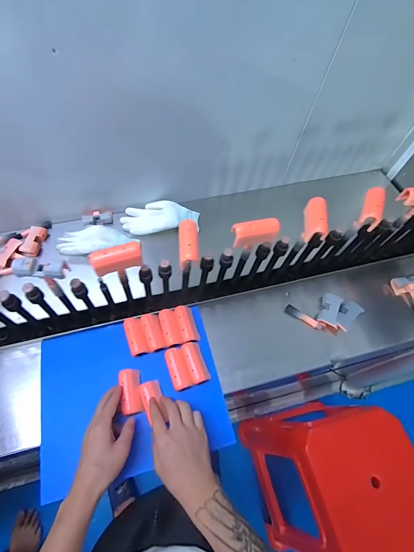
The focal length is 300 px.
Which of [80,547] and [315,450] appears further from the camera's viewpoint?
[315,450]

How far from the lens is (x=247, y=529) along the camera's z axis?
0.441 m

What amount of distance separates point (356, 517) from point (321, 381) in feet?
2.376

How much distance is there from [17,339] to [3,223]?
1.036 ft

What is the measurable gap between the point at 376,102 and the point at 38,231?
3.032 ft

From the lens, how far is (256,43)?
1.893 feet

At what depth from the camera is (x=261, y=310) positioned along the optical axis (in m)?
0.825

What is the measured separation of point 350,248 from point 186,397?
48.5 centimetres

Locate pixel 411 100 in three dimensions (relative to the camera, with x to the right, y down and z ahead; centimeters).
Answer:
(53.5, -46.6, 77.4)

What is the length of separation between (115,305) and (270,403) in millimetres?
1090

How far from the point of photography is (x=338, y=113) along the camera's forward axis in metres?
0.726

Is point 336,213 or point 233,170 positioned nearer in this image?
point 233,170

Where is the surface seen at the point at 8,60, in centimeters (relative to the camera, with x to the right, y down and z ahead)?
(-37.8, -41.1, 50.0)

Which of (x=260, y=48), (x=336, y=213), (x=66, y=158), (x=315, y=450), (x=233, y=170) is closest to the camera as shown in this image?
(x=260, y=48)

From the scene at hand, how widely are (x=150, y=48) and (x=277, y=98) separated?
301mm

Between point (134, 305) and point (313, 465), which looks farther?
point (313, 465)

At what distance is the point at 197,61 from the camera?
0.603 meters

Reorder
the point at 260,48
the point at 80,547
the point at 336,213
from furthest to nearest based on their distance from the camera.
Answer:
the point at 336,213, the point at 260,48, the point at 80,547

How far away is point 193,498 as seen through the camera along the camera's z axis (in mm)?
461

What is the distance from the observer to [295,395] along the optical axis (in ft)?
4.897

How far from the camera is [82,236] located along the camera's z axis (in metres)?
0.726

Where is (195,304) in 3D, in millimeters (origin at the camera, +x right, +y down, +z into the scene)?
(-31, 62, 710)

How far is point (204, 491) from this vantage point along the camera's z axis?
463 millimetres
